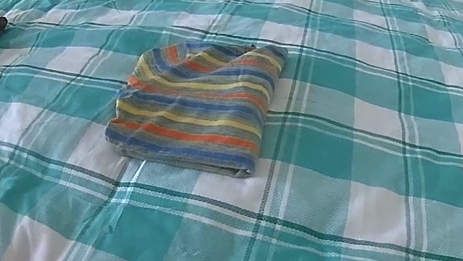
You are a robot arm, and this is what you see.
* **estimated width of the small striped knit garment (inches):** 8.0
* **the small striped knit garment depth estimate (inches):** 18.3
